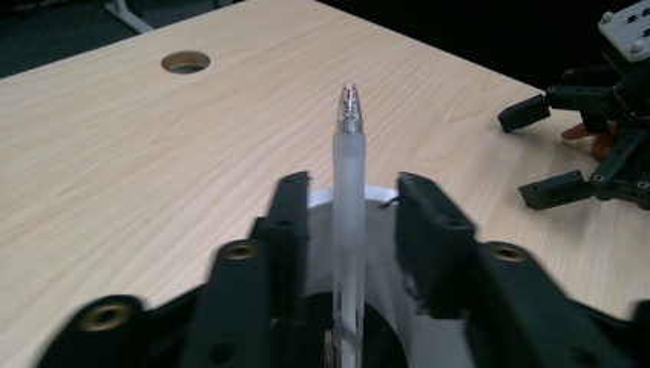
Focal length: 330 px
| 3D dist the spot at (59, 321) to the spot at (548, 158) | 388 mm |
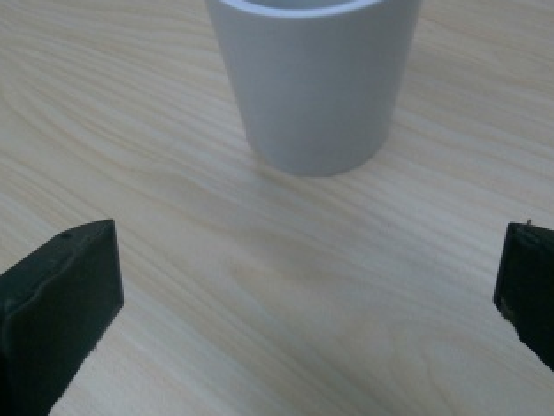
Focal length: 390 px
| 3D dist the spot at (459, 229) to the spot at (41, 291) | 173 mm |
